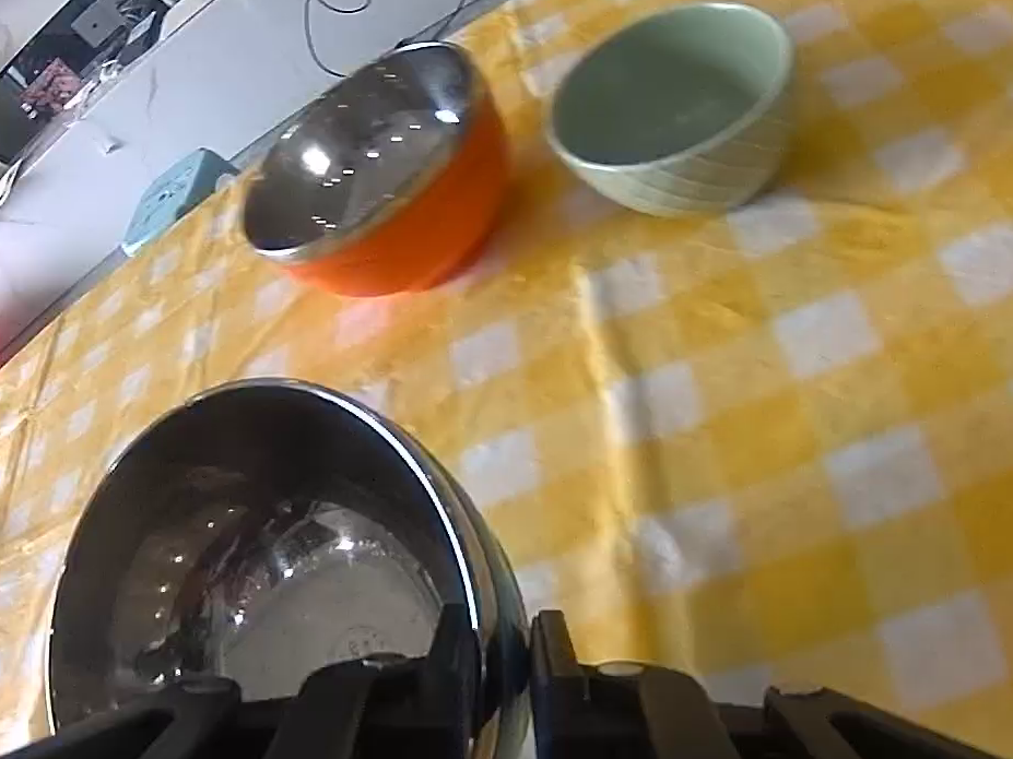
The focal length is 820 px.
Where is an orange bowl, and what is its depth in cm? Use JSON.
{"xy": [422, 114], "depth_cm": 34.8}
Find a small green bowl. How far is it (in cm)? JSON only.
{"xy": [671, 118], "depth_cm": 30.7}
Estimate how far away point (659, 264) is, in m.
0.299
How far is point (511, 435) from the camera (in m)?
0.296
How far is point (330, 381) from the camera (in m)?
0.367
